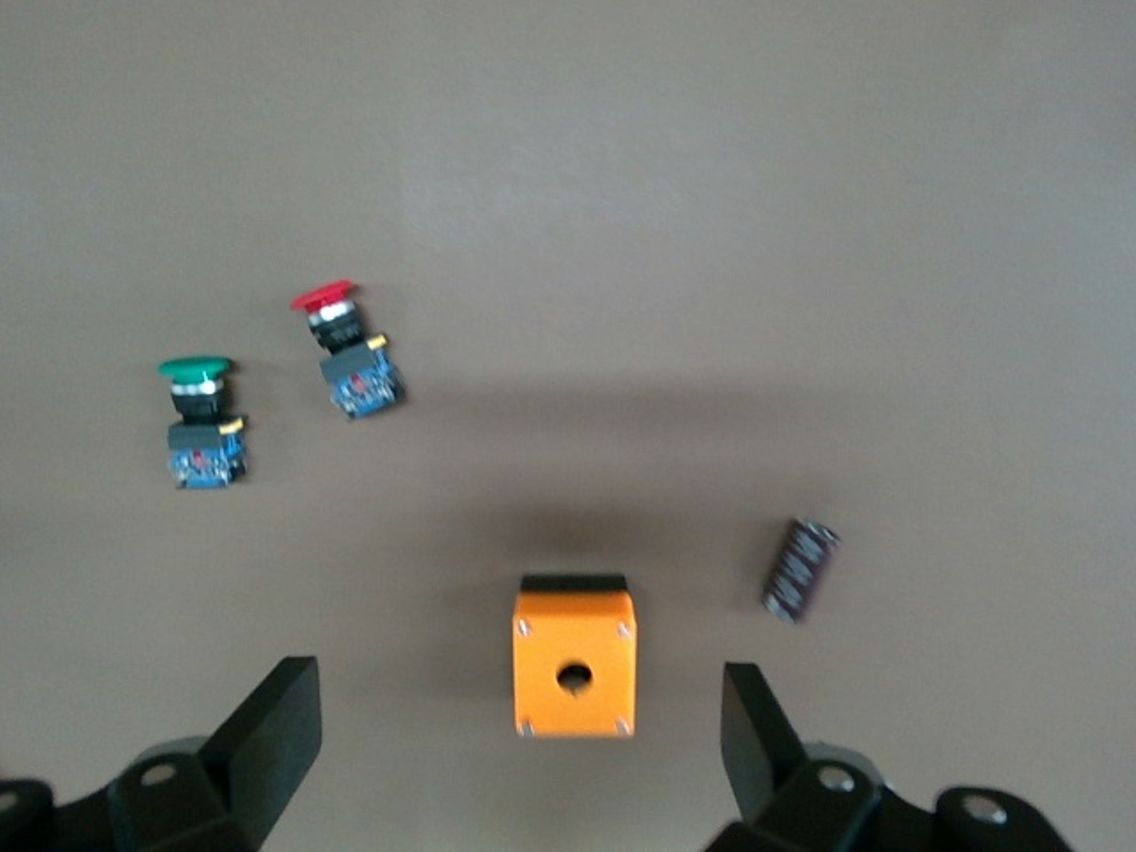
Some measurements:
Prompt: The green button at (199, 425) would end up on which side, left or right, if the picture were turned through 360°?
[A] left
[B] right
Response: [A]

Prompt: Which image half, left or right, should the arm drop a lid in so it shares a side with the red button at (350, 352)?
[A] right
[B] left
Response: [B]

